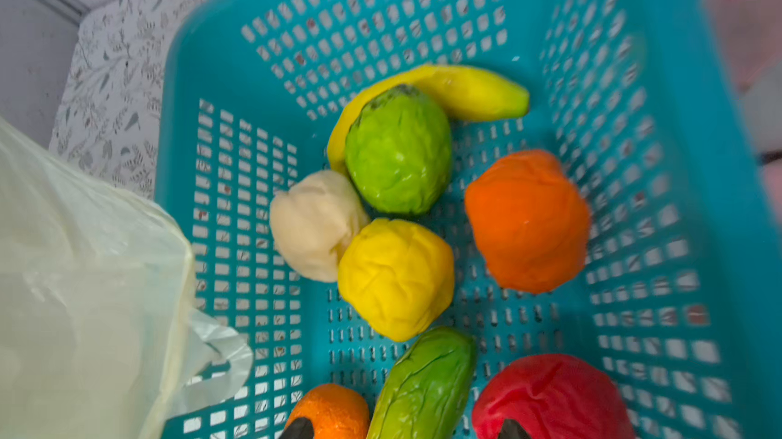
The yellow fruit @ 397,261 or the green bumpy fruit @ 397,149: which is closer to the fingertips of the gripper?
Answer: the yellow fruit
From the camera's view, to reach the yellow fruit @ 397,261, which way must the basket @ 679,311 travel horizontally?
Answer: left
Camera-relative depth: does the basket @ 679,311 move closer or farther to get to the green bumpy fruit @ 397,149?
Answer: farther
